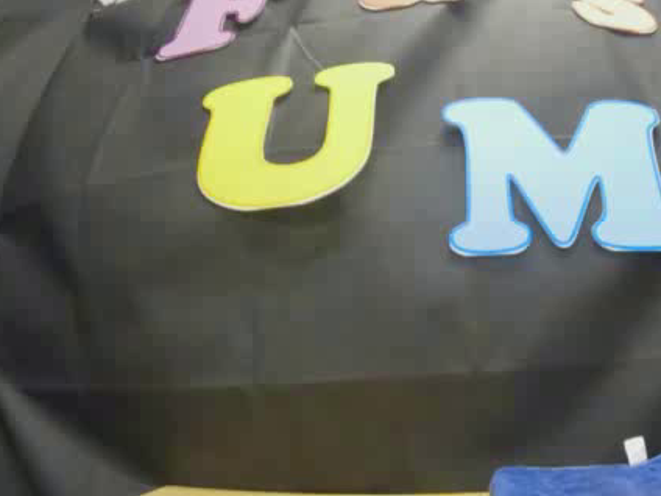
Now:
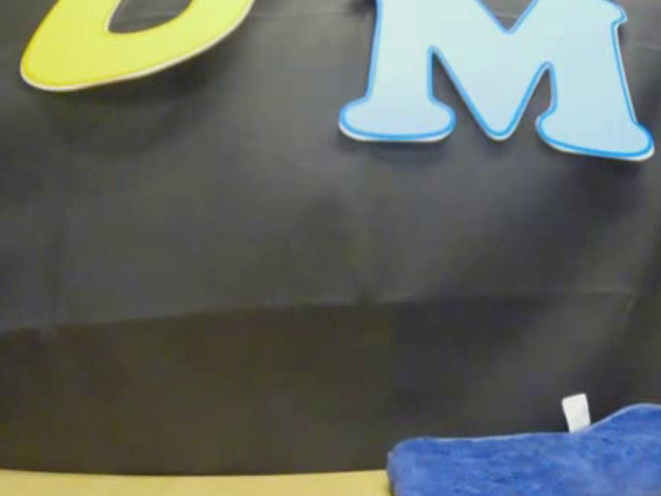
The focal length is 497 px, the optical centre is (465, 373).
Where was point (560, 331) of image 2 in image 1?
[622, 389]
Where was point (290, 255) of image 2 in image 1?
[422, 339]
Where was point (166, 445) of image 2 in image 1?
[330, 470]
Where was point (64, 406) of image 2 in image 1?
[252, 441]
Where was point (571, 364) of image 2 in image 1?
[632, 414]
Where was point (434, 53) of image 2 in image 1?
[511, 180]
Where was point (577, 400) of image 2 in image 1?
[636, 441]
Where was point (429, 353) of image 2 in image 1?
[522, 406]
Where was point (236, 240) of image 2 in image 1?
[383, 329]
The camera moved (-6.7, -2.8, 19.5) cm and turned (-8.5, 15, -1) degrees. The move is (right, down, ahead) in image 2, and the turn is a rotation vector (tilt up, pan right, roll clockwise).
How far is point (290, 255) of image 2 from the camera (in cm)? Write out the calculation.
Match in image 1: (422, 339)
Lens distortion: too large to triangulate
Depth ≈ 45.1 cm
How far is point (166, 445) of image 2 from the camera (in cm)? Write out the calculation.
Match in image 1: (330, 470)
Lens distortion: too large to triangulate
Depth ≈ 44.4 cm
